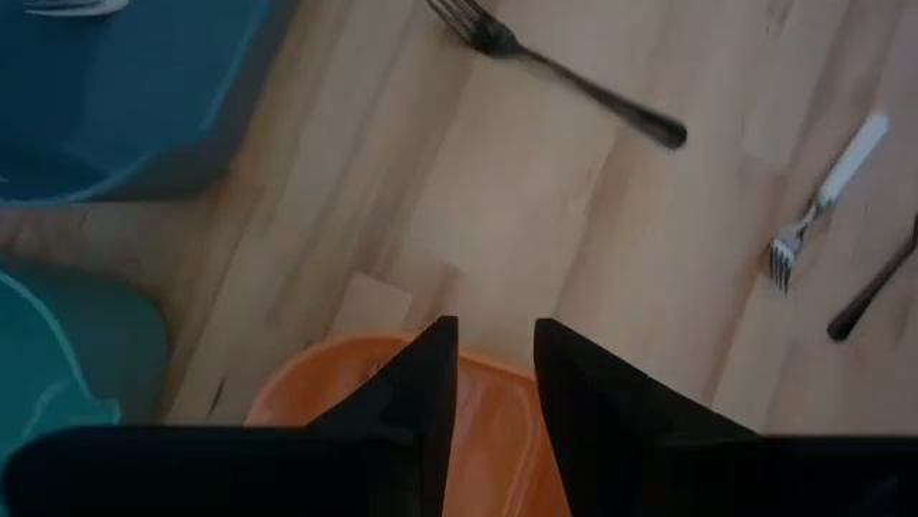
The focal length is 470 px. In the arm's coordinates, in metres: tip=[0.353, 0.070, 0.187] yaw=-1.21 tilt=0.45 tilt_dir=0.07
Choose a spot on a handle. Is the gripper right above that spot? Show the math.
Handle: pixel (875, 127)
Where the gripper would land: (437, 316)
Gap right in the picture: about 0.340 m
Gap up in the picture: about 0.144 m
Picture right, in the arm's axes = (cos(yaw), sin(yaw)) = (cos(-1.21), sin(-1.21)) = (0.353, -0.936)
Picture up, in the arm's axes = (-sin(yaw), cos(yaw)) = (0.936, 0.353)
Move = gap right * picture right + gap up * picture up = 0.340 * (0.353, -0.936) + 0.144 * (0.936, 0.353) = (0.255, -0.267) m
Target = tip + move = (0.353, 0.070) + (0.255, -0.267) = (0.608, -0.197) m
Distance to move = sqrt(0.255^2 + (-0.267)^2) = 0.369 m
Lined up (within 0.02 m)? 0.369 >= 0.02, so no
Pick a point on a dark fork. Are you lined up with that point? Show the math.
Dark fork: pixel (485, 35)
Where the gripper would land: (437, 316)
Gap right in the picture: about 0.030 m
Gap up in the picture: about 0.187 m
Picture right, in the arm's axes = (cos(yaw), sin(yaw)) = (cos(-1.21), sin(-1.21)) = (0.353, -0.936)
Picture up, in the arm's axes = (-sin(yaw), cos(yaw)) = (0.936, 0.353)
Move = gap right * picture right + gap up * picture up = 0.030 * (0.353, -0.936) + 0.187 * (0.936, 0.353) = (0.186, 0.038) m
Target = tip + move = (0.353, 0.070) + (0.186, 0.038) = (0.539, 0.108) m
Distance to move = sqrt(0.186^2 + 0.038^2) = 0.190 m
Lined up (within 0.02 m)? 0.190 >= 0.02, so no
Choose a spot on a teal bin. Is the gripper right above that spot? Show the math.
Teal bin: pixel (83, 352)
Where the gripper would land: (437, 316)
Gap right in the picture: about -0.142 m
Gap up in the picture: about -0.009 m
Picture right, in the arm's axes = (cos(yaw), sin(yaw)) = (cos(-1.21), sin(-1.21)) = (0.353, -0.936)
Picture up, in the arm's axes = (-sin(yaw), cos(yaw)) = (0.936, 0.353)
Move = gap right * picture right + gap up * picture up = -0.142 * (0.353, -0.936) + (-0.009) * (0.936, 0.353) = (-0.059, 0.130) m
Target = tip + move = (0.353, 0.070) + (-0.059, 0.130) = (0.294, 0.200) m
Distance to move = sqrt((-0.059)^2 + 0.130^2) = 0.143 m
Lined up (within 0.02 m)? 0.143 >= 0.02, so no
